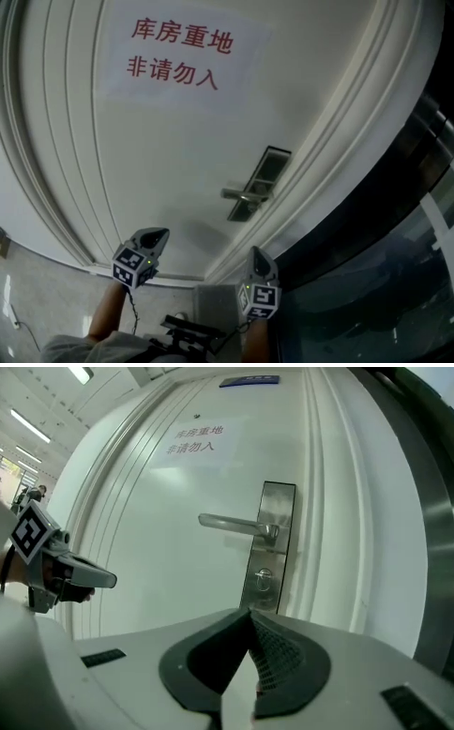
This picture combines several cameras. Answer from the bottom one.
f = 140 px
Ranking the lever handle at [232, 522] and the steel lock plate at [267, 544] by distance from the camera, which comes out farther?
the steel lock plate
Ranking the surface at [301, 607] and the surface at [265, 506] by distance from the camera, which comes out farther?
the surface at [265, 506]
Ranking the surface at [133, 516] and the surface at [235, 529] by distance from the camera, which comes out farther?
the surface at [133, 516]
